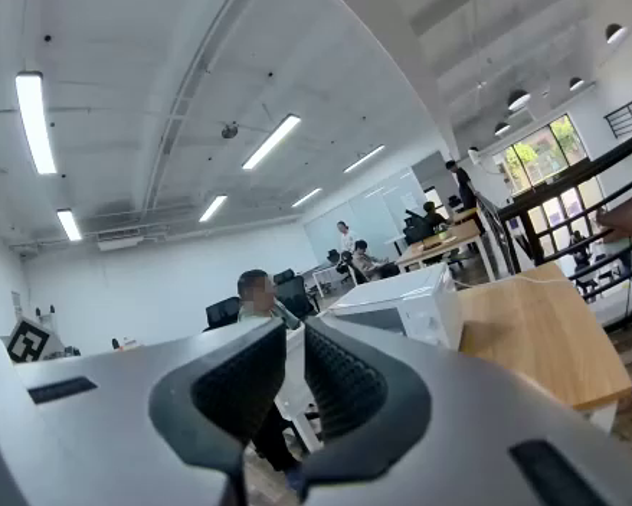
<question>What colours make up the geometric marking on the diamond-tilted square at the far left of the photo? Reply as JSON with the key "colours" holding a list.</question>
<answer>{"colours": ["black", "white"]}</answer>
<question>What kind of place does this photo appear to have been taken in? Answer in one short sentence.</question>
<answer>It appears to be an open, office-like indoor workspace.</answer>
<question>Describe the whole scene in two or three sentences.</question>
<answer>A wide, tilted view looks past two dark gripper fingers into a bright room with white walls and long ceiling lights. Several people are sitting or standing around desks and chairs, and a white box-shaped appliance sits near a wooden tabletop. On the right, dark railings stand in front of tall windows.</answer>
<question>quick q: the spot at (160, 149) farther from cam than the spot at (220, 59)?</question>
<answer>Yes.</answer>
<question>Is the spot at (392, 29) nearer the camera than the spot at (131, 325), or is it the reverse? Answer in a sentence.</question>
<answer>The spot at (392, 29) is the nearer one.</answer>
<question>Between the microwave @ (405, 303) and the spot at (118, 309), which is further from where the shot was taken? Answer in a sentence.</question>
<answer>The spot at (118, 309) sits farther back.</answer>
